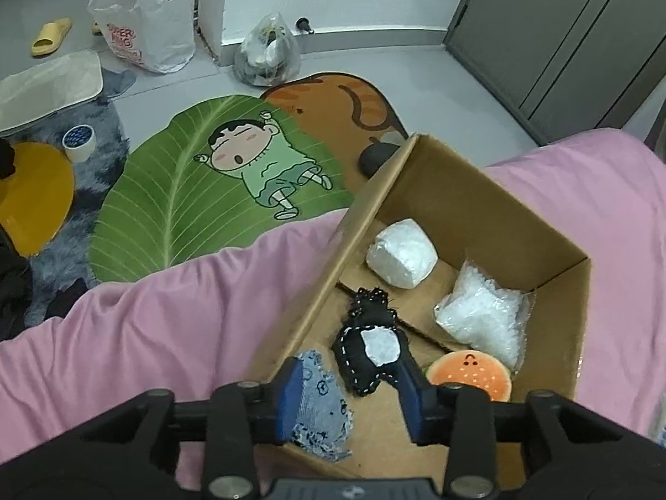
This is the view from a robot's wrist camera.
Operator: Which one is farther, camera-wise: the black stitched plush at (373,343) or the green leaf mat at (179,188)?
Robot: the green leaf mat
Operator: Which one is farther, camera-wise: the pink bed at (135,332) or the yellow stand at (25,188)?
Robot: the yellow stand
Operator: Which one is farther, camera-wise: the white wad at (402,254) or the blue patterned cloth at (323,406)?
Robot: the white wad
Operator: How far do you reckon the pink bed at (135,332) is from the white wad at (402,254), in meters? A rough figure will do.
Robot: 0.19 m
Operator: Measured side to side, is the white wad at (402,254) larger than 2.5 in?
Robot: nope
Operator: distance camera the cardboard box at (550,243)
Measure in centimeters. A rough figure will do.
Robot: 26 cm
